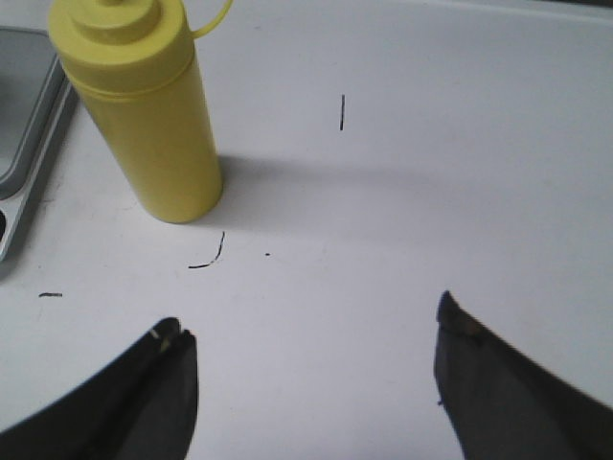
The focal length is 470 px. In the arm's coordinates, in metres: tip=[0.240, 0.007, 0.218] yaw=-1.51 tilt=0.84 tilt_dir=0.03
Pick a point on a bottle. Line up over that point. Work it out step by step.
Bottle: at (126, 52)
Going straight down, the gripper lands at: (304, 421)
Offset right in the image ~ -0.078 m
Offset up in the image ~ 0.136 m
Image right, in the arm's axes = (cos(yaw), sin(yaw)) = (cos(-1.51), sin(-1.51)) = (0.061, -0.998)
Image up, in the arm's axes = (-sin(yaw), cos(yaw)) = (0.998, 0.061)
Move = offset right * image right + offset up * image up = -0.078 * (0.061, -0.998) + 0.136 * (0.998, 0.061) = (0.131, 0.086) m
New position = tip + move = (0.240, 0.007) + (0.131, 0.086) = (0.371, 0.093) m
Distance to move = sqrt(0.131**2 + 0.086**2) = 0.157 m
Lined up to begin with (within 0.02 m)? 0.157 >= 0.02, so no
